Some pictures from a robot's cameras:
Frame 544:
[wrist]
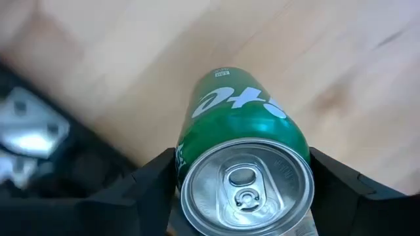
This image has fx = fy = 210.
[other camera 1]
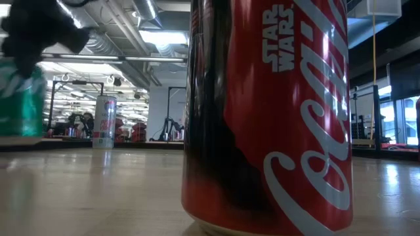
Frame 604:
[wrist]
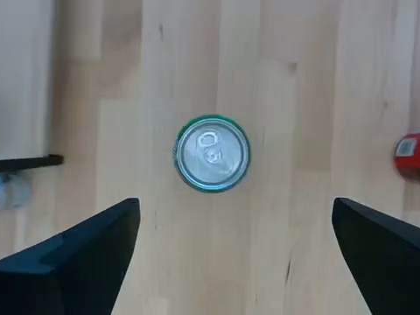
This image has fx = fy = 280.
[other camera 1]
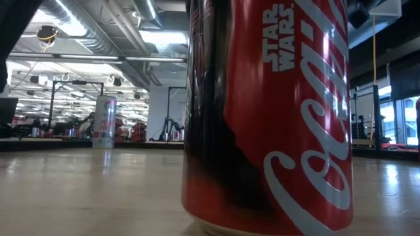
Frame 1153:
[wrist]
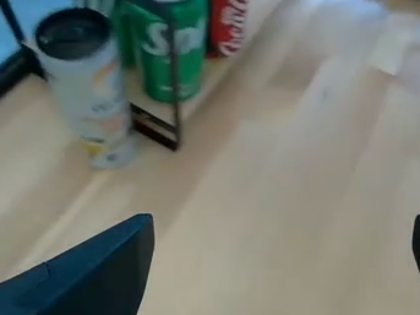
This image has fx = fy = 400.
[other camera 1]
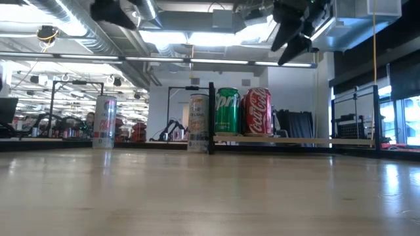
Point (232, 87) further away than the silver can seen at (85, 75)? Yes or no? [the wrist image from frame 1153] yes
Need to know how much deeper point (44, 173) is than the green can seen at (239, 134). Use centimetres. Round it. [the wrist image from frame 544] 10 cm
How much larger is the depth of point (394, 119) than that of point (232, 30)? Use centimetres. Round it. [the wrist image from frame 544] 6 cm
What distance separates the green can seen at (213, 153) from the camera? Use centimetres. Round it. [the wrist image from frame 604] 22 cm
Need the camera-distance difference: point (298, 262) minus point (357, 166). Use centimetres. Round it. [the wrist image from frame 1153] -6 cm
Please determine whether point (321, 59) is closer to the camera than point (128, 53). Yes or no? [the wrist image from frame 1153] no
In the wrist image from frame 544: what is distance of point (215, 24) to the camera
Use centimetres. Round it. 19 cm
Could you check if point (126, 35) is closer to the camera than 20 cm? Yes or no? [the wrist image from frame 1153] no
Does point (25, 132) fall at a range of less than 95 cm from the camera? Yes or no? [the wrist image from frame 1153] yes
